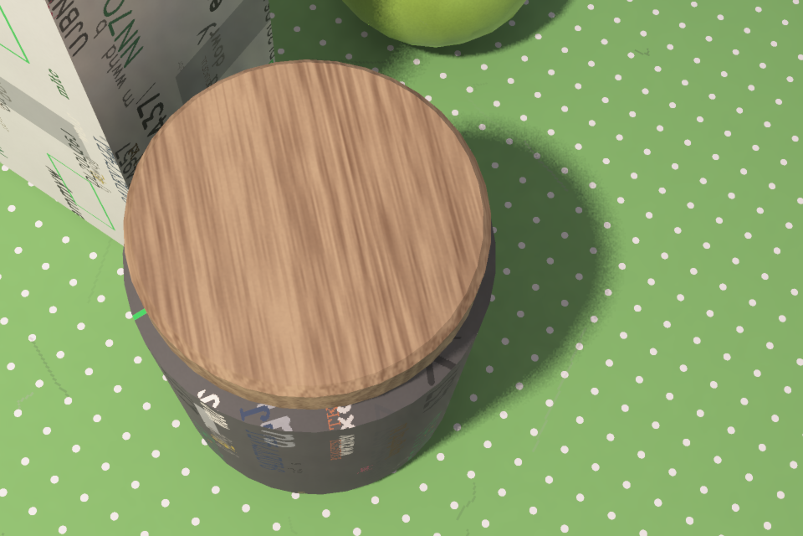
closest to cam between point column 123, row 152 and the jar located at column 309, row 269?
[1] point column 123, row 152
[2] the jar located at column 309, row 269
[2] the jar located at column 309, row 269
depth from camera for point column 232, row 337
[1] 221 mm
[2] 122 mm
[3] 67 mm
[1] 221 mm
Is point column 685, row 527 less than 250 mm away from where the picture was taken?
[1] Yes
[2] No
[2] No
